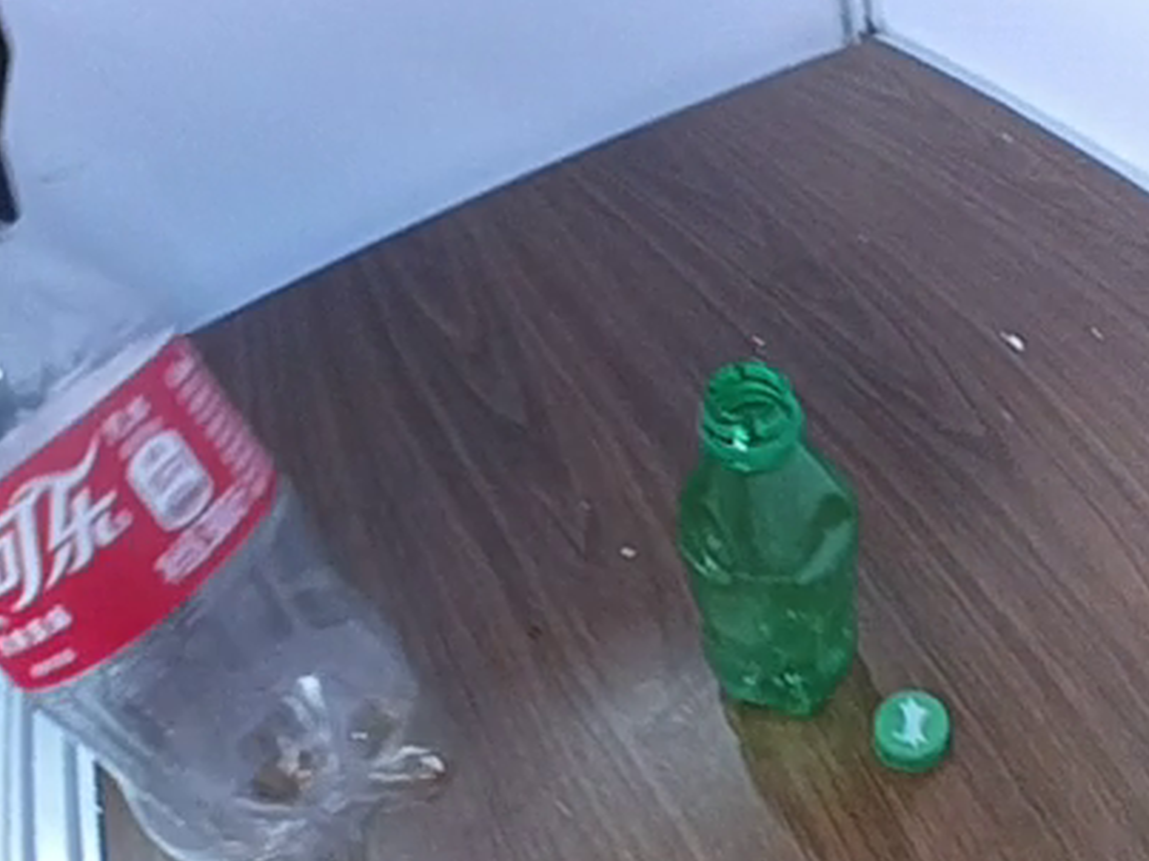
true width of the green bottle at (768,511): 6.0 cm
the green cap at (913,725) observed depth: 32.8 cm
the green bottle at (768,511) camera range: 28.4 cm
